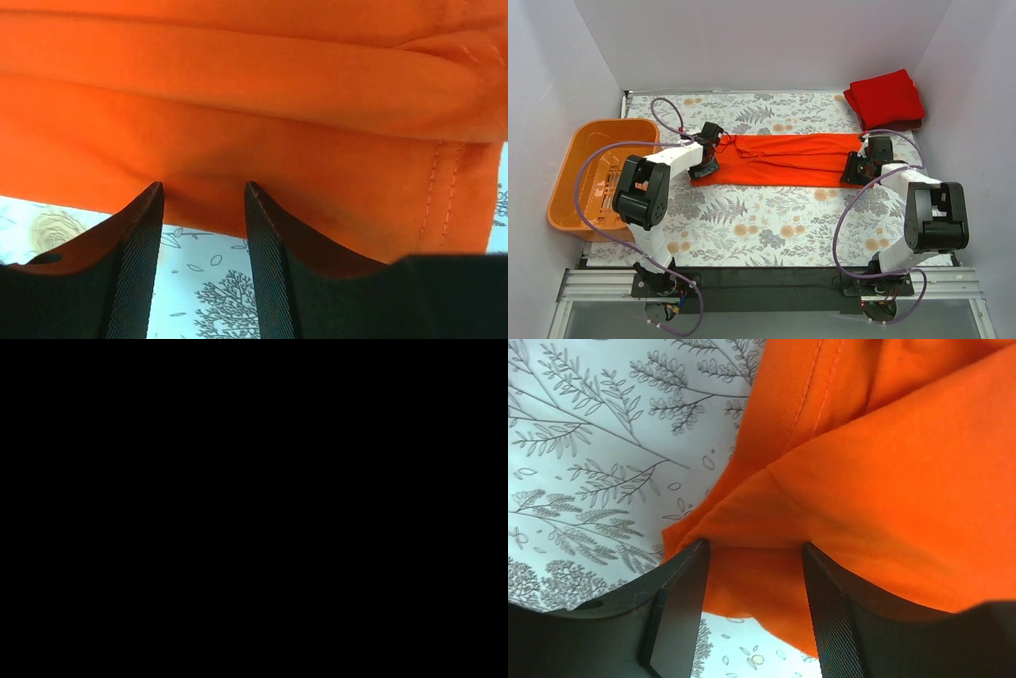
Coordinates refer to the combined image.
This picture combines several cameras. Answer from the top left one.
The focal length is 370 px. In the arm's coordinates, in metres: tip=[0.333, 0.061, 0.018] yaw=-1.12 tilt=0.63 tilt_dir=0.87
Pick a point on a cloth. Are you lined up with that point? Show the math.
Cloth: at (189, 27)
Going straight down, the gripper lands at: (208, 184)
Error right in the image ≈ -0.007 m
Error up in the image ≈ 0.063 m
Image right, in the arm's axes = (cos(yaw), sin(yaw)) = (cos(-1.12), sin(-1.12)) = (0.436, -0.900)
Image up, in the arm's axes = (-sin(yaw), cos(yaw)) = (0.900, 0.436)
Move = error right * image right + error up * image up = -0.007 * (0.436, -0.900) + 0.063 * (0.900, 0.436) = (0.054, 0.034) m
Goal = tip + move = (0.333, 0.061) + (0.054, 0.034) = (0.387, 0.095) m
Distance to move = sqrt(0.054^2 + 0.034^2) = 0.064 m
Lined up (within 0.02 m)? 0.064 >= 0.02, so no
